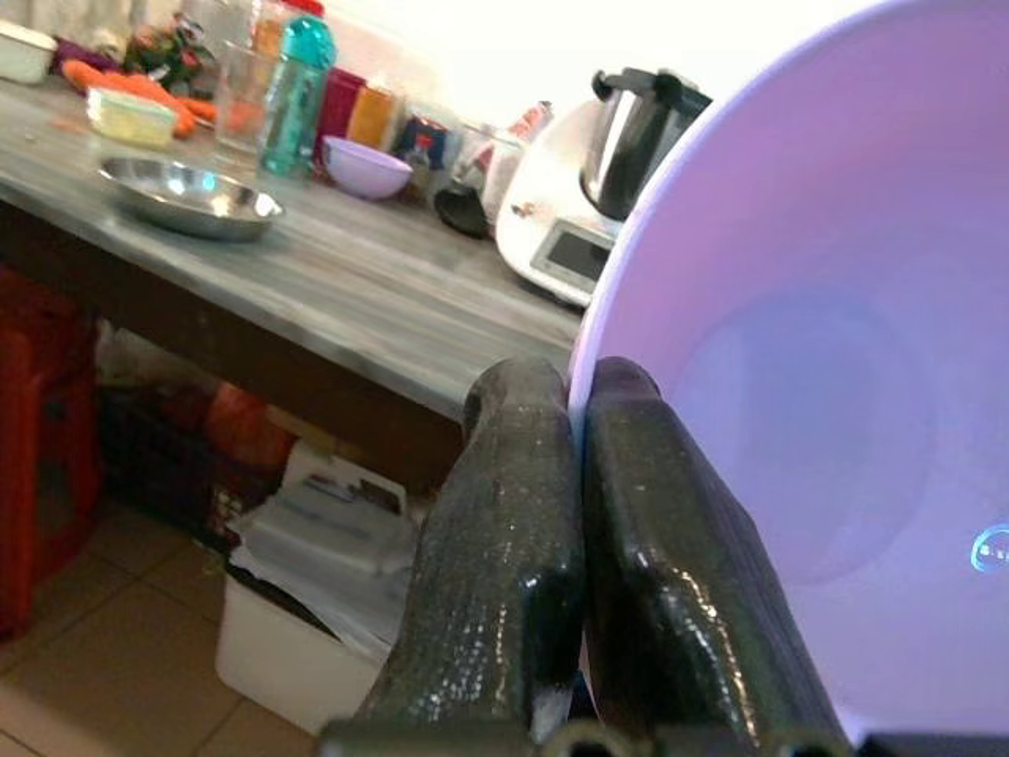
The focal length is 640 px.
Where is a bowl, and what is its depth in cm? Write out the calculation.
Pixel: (369, 174)
Edge pixels: (323, 158), (404, 185)
Apparent span = √((404 - 323)² + (185 - 158)²) = 85 px
Real span ≈ 12.3 cm
Depth = focal length · real span / apparent span = 640 · 12.3 / 85 = 92.6 cm
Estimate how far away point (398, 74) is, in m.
1.10
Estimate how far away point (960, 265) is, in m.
0.12
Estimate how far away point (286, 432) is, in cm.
111.4
